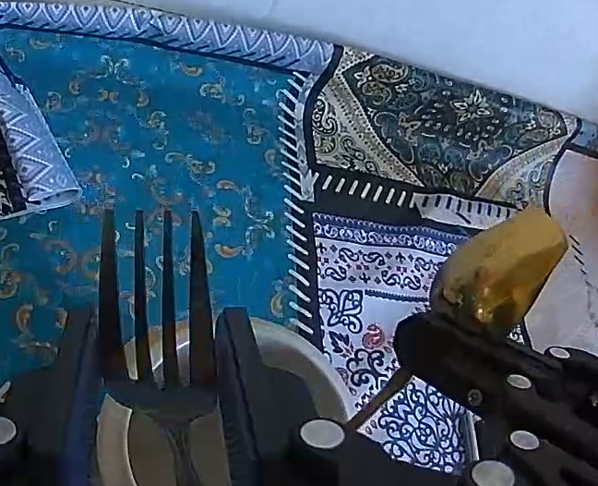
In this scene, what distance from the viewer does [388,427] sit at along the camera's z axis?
0.30 meters

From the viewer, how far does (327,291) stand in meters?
0.33

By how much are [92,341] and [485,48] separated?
14.35 inches

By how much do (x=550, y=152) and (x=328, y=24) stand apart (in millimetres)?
236

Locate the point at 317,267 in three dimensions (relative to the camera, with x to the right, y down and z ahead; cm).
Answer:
(1.1, 1.4, 33.7)

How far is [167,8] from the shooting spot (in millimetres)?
334

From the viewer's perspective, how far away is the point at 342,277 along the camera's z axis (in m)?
0.34

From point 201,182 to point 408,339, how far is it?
0.20 m

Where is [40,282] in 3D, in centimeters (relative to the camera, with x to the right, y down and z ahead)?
(-12.7, 2.1, 26.1)

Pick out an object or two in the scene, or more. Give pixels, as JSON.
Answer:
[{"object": "fork", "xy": [163, 394]}, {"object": "white cup", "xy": [299, 356]}]

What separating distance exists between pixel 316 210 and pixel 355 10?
13.2cm

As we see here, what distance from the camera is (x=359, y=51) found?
36.0 centimetres

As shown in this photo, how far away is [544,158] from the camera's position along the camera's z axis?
0.46 m

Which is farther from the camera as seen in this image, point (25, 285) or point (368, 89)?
point (368, 89)

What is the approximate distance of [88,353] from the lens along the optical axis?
0.10 meters

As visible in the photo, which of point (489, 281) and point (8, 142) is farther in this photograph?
point (8, 142)

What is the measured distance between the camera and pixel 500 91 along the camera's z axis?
41.1cm

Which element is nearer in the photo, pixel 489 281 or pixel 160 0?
pixel 489 281
